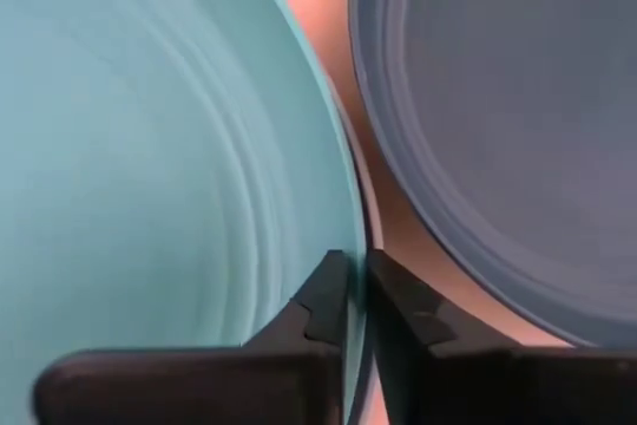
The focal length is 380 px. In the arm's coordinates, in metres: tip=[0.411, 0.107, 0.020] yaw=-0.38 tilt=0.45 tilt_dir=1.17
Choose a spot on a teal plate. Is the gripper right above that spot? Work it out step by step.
Teal plate: at (149, 200)
Where the gripper would land: (349, 275)
Error right in the picture ≈ -0.063 m
Error up in the picture ≈ 0.024 m
Picture right, in the arm's axes = (cos(yaw), sin(yaw)) = (cos(-0.38), sin(-0.38)) = (0.929, -0.371)
Picture up, in the arm's axes = (-sin(yaw), cos(yaw)) = (0.371, 0.929)
Move = error right · picture right + error up · picture up = -0.063 · (0.929, -0.371) + 0.024 · (0.371, 0.929) = (-0.050, 0.046) m
New position = tip + move = (0.411, 0.107) + (-0.050, 0.046) = (0.361, 0.153) m
Length of the move = √((-0.050)² + 0.046²) = 0.068 m
Lined up (within 0.02 m)? 0.068 ≥ 0.02, so no
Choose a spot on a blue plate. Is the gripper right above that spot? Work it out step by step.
Blue plate: at (530, 93)
Where the gripper would land: (349, 275)
Error right in the picture ≈ 0.066 m
Error up in the picture ≈ 0.064 m
Picture right, in the arm's axes = (cos(yaw), sin(yaw)) = (cos(-0.38), sin(-0.38)) = (0.929, -0.371)
Picture up, in the arm's axes = (-sin(yaw), cos(yaw)) = (0.371, 0.929)
Move = error right · picture right + error up · picture up = 0.066 · (0.929, -0.371) + 0.064 · (0.371, 0.929) = (0.085, 0.035) m
New position = tip + move = (0.411, 0.107) + (0.085, 0.035) = (0.496, 0.142) m
Length of the move = √(0.085² + 0.035²) = 0.092 m
Lined up (within 0.02 m)? 0.092 ≥ 0.02, so no
